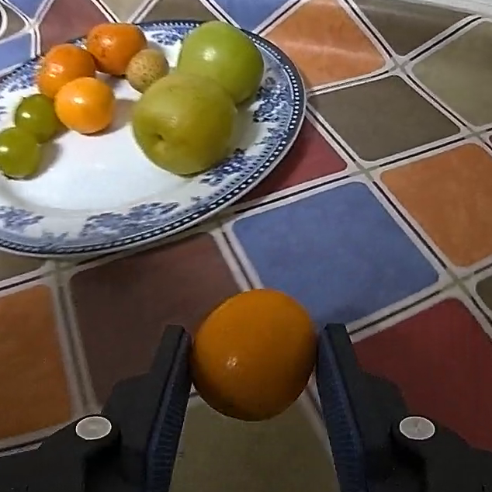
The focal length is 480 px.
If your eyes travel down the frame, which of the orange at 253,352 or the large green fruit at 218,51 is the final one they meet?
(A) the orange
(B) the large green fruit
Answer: A
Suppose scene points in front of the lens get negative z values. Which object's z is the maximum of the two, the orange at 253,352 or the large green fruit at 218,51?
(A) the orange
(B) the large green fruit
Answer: A
